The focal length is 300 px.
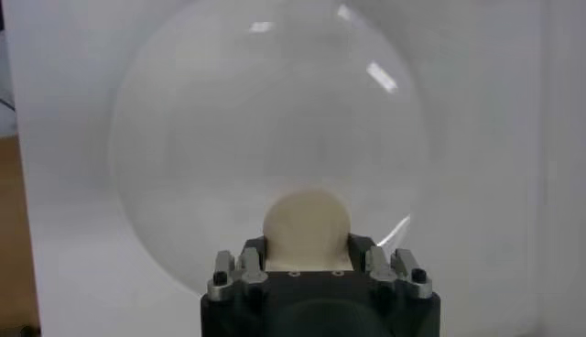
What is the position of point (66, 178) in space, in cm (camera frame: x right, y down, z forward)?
(-21.1, 0.4, 27.5)

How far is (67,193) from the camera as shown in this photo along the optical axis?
0.906 feet

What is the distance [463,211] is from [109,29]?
17.34 inches

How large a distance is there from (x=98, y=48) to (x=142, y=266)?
210mm

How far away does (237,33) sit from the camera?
28.7 centimetres

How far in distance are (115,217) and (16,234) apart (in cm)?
93.8

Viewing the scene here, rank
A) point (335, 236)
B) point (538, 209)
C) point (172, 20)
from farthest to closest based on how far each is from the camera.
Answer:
point (538, 209)
point (172, 20)
point (335, 236)

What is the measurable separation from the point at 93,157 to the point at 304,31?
0.236 metres

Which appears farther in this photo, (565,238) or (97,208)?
(565,238)

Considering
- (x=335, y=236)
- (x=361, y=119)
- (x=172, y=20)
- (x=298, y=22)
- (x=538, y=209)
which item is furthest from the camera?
(x=538, y=209)

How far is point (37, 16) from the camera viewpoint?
10.25 inches

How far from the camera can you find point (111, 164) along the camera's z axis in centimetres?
27.3

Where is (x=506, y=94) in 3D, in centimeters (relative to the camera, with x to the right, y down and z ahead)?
(27.4, -10.3, 38.7)

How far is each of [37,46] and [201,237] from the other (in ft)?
0.734

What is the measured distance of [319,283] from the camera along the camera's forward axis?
0.156 m

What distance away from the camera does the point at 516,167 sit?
0.399 metres

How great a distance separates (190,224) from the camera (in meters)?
0.298

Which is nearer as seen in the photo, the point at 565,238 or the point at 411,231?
the point at 411,231

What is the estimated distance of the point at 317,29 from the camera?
0.999 ft

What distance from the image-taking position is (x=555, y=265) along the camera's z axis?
425mm

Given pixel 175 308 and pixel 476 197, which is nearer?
pixel 175 308

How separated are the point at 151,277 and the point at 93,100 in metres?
0.177

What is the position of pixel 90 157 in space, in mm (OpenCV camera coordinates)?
(-191, -15, 278)
